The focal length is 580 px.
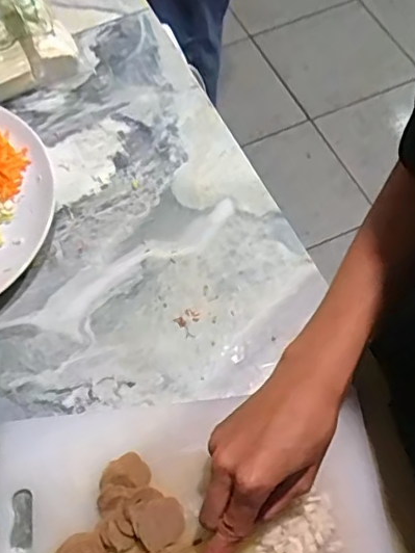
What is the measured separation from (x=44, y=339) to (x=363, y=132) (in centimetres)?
144.9

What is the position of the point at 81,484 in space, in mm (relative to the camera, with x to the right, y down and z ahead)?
(-98, 164, 435)

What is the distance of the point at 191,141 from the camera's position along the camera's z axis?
2.043ft

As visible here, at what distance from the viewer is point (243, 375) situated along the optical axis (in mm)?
489

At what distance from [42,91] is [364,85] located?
1349 mm

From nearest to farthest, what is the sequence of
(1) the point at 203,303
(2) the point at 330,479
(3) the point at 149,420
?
(2) the point at 330,479, (3) the point at 149,420, (1) the point at 203,303

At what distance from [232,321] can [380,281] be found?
14.8cm

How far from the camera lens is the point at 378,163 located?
172.8 centimetres

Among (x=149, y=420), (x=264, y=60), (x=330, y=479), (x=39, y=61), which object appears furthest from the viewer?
(x=264, y=60)

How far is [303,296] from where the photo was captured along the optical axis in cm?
52.3

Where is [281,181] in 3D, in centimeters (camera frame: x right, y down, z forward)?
(20.3, -24.8, 167.6)

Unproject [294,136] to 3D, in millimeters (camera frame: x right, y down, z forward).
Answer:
(243, -375, 1725)

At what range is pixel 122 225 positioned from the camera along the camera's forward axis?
574mm

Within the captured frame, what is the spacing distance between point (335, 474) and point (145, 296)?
227mm

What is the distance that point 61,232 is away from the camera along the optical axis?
568 mm

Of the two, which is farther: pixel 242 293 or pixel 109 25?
pixel 109 25

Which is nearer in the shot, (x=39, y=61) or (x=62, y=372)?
(x=62, y=372)

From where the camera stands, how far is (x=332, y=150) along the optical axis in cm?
173.7

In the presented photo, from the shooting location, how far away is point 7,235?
549 millimetres

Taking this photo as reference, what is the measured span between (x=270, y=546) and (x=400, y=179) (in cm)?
28.7

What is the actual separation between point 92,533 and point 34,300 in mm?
222

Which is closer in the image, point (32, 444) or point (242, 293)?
point (32, 444)

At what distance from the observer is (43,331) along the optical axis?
1.689ft
